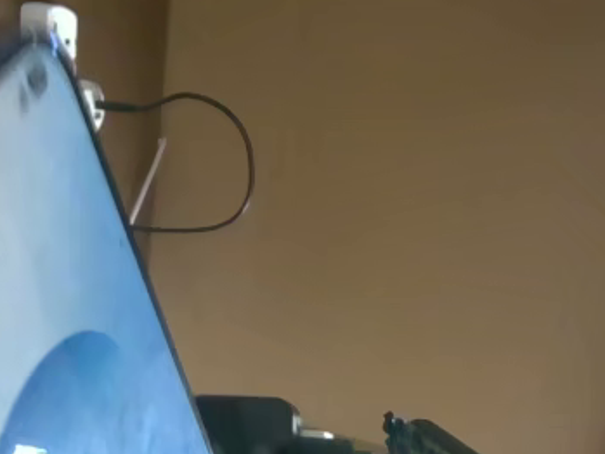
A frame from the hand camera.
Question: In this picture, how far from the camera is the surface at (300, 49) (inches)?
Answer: Somewhere near 31.4 in.

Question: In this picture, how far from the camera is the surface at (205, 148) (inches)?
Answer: Somewhere near 33.6 in.

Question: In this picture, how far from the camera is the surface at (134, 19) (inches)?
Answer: Somewhere near 26.5 in.

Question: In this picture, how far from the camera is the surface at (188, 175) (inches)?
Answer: Somewhere near 34.1 in.

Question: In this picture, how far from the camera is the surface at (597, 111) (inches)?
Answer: Somewhere near 30.8 in.

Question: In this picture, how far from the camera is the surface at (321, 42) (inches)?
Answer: Somewhere near 31.2 in.

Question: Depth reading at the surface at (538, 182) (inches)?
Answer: 32.0 in.

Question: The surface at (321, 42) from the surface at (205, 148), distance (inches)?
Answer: Somewhere around 8.9 in.

